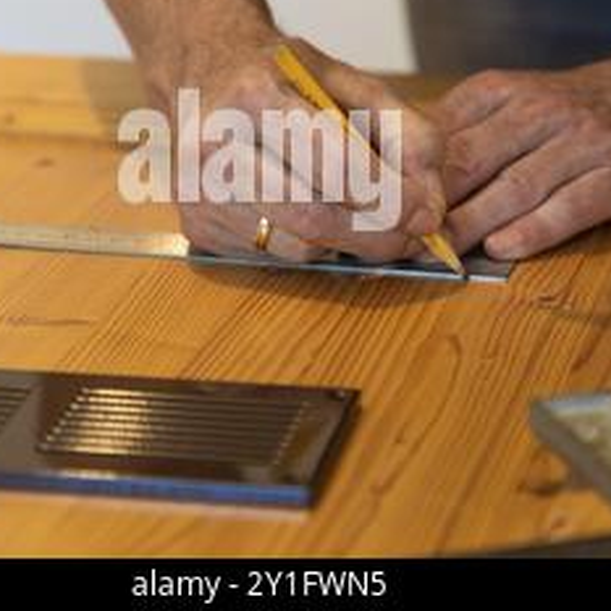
Input: How far is the metal ruler at (69, 239) from me, looking through this camera in m? No need to be exact.
Output: approximately 1.4 meters
